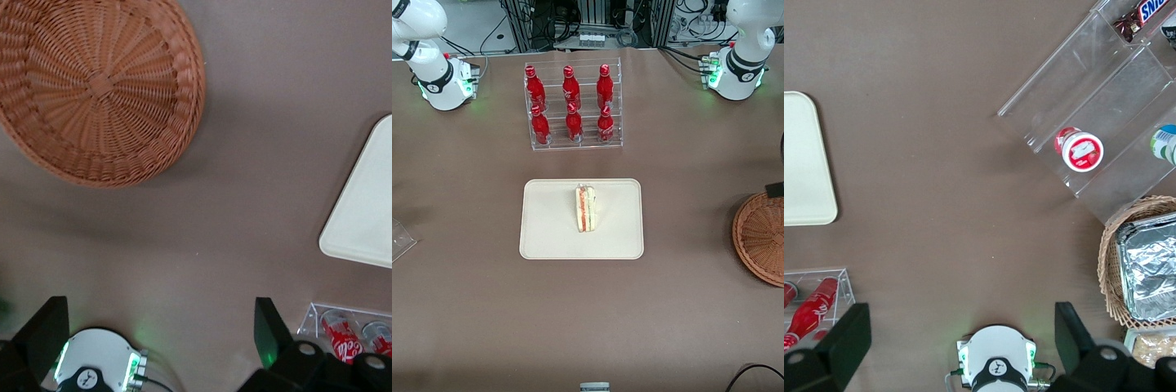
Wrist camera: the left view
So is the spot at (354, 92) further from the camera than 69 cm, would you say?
No
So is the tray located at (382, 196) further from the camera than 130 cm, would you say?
No
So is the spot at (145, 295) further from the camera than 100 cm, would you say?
No
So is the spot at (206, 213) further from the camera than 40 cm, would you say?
Yes
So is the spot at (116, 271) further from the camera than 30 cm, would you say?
Yes
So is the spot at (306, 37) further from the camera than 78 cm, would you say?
No
